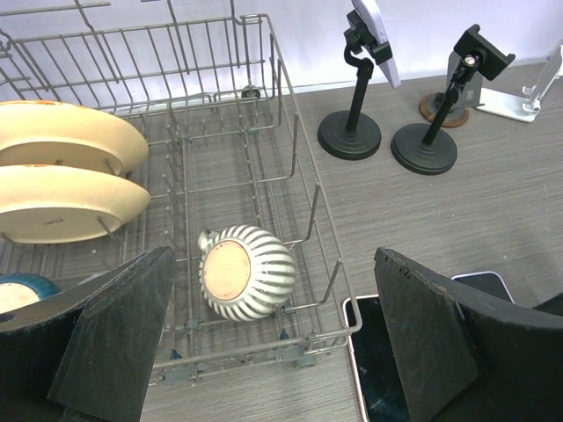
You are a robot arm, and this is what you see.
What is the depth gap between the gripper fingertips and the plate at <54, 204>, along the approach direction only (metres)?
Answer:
Roughly 0.133 metres.
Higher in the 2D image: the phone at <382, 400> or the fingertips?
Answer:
In the 2D image, the fingertips appear higher than the phone at <382, 400>.
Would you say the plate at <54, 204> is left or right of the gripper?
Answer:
Confirmed: left.
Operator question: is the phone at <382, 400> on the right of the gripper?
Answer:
Yes.
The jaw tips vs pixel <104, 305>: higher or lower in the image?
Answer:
The jaw tips are higher in the image.
